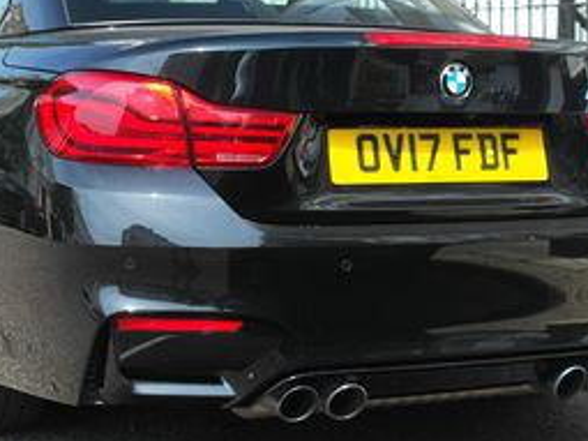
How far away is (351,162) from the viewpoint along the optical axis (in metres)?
3.10

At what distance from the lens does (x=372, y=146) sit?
10.3ft

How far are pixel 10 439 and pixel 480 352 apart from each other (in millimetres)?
1546

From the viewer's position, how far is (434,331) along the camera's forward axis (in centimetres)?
316

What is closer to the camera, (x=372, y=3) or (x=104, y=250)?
(x=104, y=250)

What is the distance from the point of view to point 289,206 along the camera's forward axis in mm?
3032

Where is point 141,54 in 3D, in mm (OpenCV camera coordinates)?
(-370, -404, 3041)

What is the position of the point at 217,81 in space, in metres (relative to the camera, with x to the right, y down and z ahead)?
(-0.18, -0.33, 2.99)

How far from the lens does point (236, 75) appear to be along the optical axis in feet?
9.85

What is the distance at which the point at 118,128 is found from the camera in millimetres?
2985

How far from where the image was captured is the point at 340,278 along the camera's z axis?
3.04m

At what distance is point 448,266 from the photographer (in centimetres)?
315

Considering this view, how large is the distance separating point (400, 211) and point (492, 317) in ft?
1.17

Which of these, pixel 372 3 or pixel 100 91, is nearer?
pixel 100 91

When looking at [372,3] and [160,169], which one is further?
[372,3]

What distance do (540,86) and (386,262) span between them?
656 mm

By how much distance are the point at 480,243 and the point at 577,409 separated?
1509 mm

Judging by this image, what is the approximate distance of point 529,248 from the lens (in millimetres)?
3251

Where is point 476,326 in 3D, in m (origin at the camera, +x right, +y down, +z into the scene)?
(0.45, 0.26, 3.21)

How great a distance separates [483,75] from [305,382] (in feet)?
2.91

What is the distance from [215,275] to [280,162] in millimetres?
316
